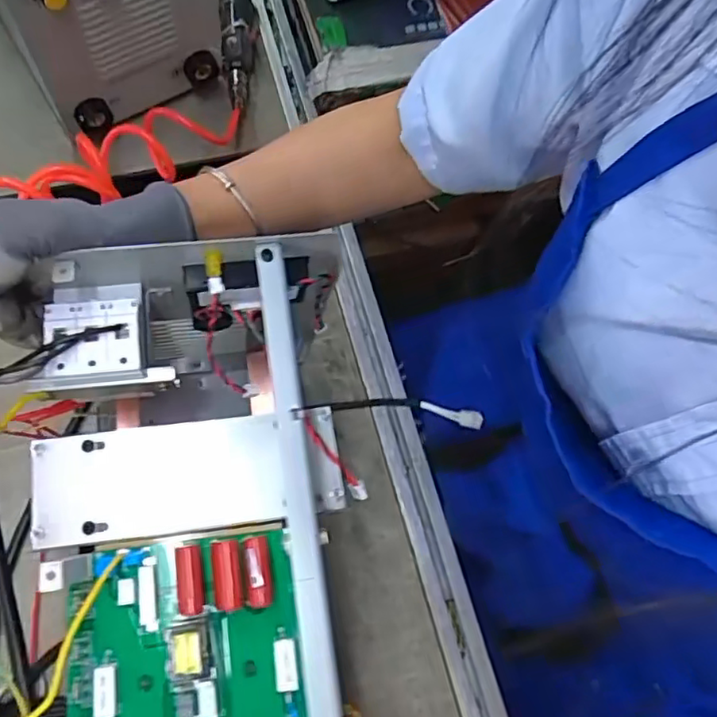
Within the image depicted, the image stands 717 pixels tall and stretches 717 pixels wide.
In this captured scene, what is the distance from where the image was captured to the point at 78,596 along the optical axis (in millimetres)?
309

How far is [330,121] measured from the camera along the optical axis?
387mm

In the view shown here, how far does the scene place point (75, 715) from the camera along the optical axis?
298mm

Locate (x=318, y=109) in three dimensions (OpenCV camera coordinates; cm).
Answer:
(-5.4, -31.0, 71.6)

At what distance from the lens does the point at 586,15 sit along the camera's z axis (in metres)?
0.25

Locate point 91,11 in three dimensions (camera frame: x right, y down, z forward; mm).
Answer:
(-246, -320, 494)

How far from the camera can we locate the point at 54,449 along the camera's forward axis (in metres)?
0.34

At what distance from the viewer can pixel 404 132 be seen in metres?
0.38

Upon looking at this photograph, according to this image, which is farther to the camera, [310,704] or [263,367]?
[263,367]

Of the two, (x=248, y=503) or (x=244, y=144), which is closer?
(x=248, y=503)

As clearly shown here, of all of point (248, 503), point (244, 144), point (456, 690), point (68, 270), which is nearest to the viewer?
point (68, 270)

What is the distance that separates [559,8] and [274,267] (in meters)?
0.18

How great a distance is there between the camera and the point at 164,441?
1.160 ft

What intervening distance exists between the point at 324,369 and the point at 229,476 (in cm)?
28.5

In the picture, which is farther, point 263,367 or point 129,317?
point 263,367

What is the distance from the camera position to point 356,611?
57.8cm

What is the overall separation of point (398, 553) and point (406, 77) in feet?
1.78

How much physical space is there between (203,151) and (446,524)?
480 millimetres

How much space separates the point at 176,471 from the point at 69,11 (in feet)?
1.38

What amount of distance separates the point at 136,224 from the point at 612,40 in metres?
0.25

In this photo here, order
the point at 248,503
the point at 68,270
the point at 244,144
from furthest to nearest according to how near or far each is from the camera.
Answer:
the point at 244,144 > the point at 248,503 > the point at 68,270

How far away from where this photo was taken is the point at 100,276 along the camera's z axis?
34.1 centimetres

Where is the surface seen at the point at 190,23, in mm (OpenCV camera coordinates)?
(-180, -358, 590)
